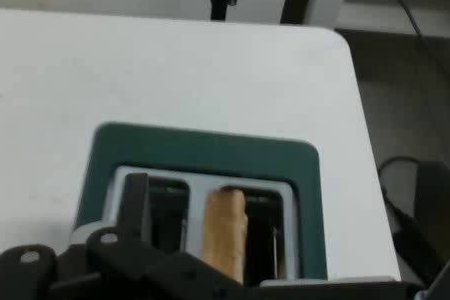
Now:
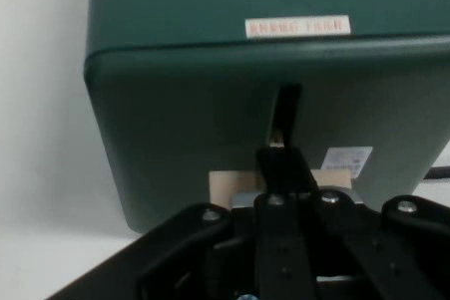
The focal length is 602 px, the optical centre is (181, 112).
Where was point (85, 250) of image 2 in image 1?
out of view
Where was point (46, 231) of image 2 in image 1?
out of view
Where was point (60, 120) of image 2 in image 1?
out of view
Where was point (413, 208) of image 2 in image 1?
out of view
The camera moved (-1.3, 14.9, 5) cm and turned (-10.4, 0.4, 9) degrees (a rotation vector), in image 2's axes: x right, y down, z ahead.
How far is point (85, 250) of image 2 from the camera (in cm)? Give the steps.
In image 1: out of view, so can't triangulate
Estimated depth ≈ 30.0 cm
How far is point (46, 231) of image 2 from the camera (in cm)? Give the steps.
In image 1: out of view, so can't triangulate
Estimated depth ≈ 30.6 cm
